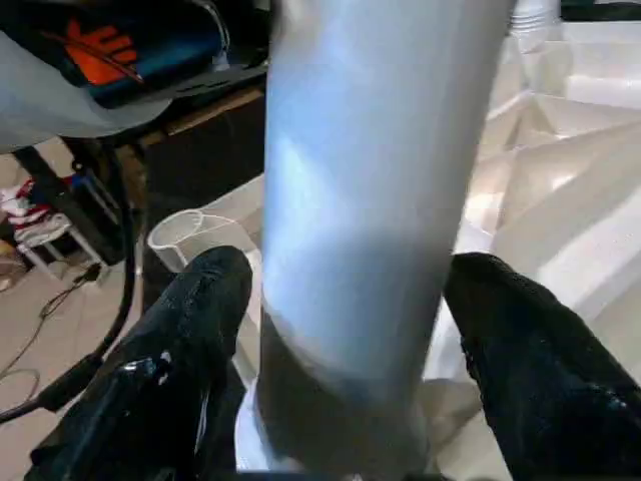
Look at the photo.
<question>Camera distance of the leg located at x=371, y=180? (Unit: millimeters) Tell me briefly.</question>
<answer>70 mm or so.</answer>
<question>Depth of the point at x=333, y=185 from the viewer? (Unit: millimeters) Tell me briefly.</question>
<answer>Its depth is about 72 mm.</answer>
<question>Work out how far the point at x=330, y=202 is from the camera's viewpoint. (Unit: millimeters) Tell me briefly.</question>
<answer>Around 73 mm.</answer>
